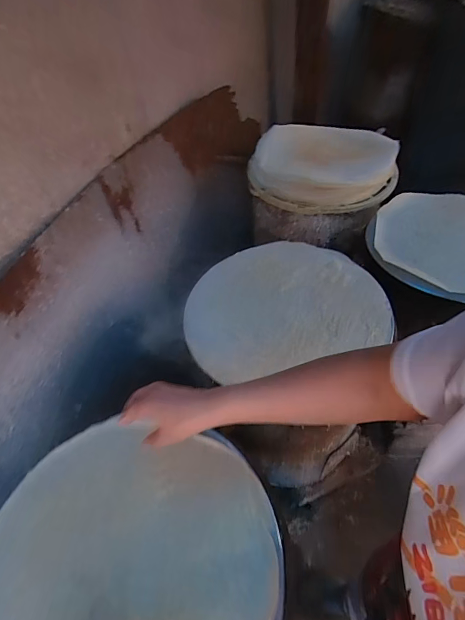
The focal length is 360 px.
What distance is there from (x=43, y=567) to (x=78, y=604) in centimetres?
6.3

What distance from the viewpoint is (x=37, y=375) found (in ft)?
2.32

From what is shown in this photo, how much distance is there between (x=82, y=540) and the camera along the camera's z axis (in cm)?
43.7

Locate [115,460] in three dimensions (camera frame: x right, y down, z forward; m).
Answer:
(-0.159, 0.205, 0.492)

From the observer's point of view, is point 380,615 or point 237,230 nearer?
point 380,615

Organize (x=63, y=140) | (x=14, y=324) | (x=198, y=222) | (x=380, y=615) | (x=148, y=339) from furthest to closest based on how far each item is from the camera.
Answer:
(x=198, y=222), (x=148, y=339), (x=63, y=140), (x=14, y=324), (x=380, y=615)

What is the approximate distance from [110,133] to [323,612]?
1.41m

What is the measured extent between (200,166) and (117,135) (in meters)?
0.30

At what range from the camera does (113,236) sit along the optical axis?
0.91 meters

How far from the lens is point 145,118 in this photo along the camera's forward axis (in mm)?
935

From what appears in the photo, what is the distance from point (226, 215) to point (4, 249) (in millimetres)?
688

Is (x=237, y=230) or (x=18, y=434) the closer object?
(x=18, y=434)

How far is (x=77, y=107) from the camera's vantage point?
0.77 meters

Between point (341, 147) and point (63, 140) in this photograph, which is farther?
point (341, 147)

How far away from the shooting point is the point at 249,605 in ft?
1.30

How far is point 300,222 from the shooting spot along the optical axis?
94.7 cm

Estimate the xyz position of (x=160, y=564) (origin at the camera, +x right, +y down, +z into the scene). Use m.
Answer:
(-0.084, 0.299, 0.426)

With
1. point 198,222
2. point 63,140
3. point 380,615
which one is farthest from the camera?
point 198,222

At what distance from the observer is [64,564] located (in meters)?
0.43

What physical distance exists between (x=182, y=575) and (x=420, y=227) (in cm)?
78.8

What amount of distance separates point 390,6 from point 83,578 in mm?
2451

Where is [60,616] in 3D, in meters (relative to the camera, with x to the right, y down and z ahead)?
(-0.189, 0.337, 0.398)

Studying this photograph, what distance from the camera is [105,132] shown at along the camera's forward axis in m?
0.85
